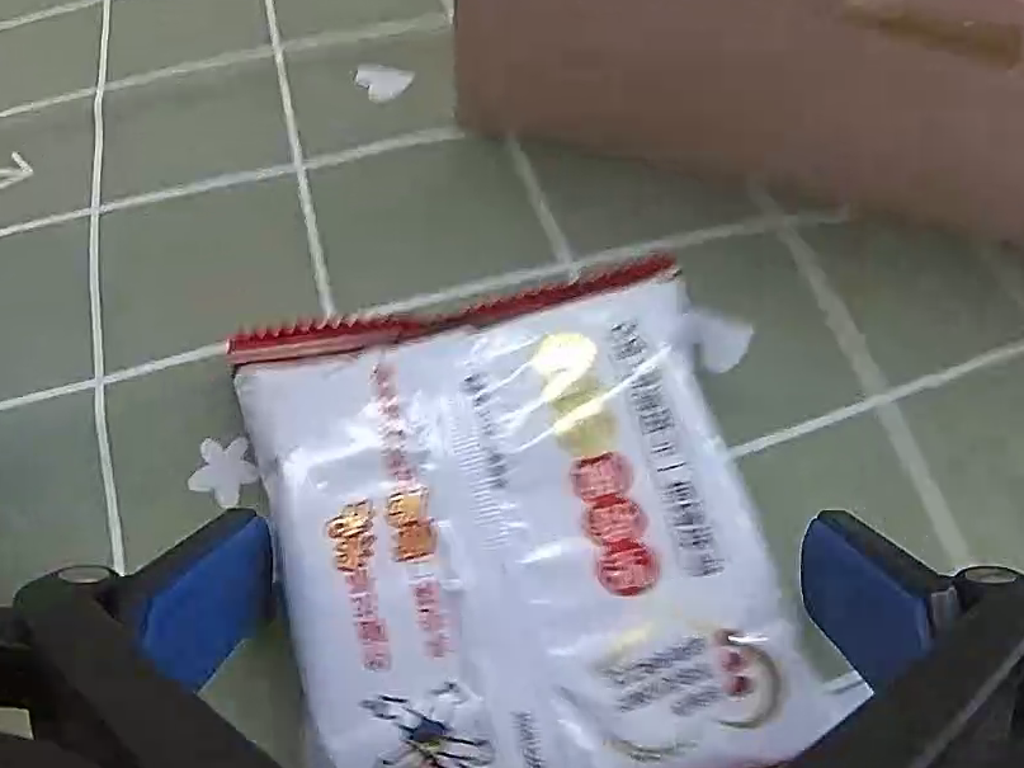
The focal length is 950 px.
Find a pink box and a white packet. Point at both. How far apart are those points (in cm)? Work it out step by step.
Pink box: at (839, 88), depth ≈ 18.8 cm
White packet: at (520, 545), depth ≈ 14.5 cm
Gap in the image plane ≈ 10.6 cm
Depth gap = 18.8 - 14.5 = 4.3 cm
Distance = sqrt(gap in the image plane^2 + depth gap^2) = sqrt(10.6^2 + 4.3^2) = 11.4 cm
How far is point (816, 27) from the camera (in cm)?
17.9
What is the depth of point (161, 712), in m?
0.065
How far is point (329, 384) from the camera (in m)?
0.161
